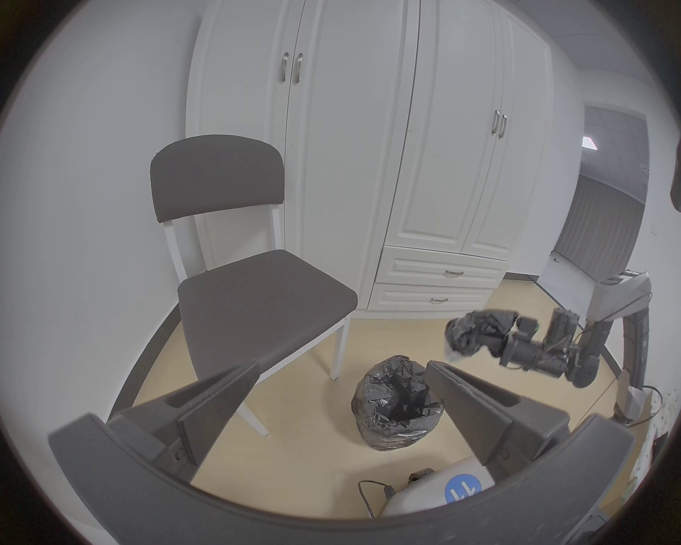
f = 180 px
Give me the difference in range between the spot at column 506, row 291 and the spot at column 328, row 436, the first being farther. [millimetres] 915 millimeters
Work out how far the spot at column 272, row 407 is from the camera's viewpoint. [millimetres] 545 millimeters
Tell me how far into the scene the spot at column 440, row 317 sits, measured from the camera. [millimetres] 1025 millimeters
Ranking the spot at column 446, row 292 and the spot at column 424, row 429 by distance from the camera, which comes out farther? The spot at column 446, row 292
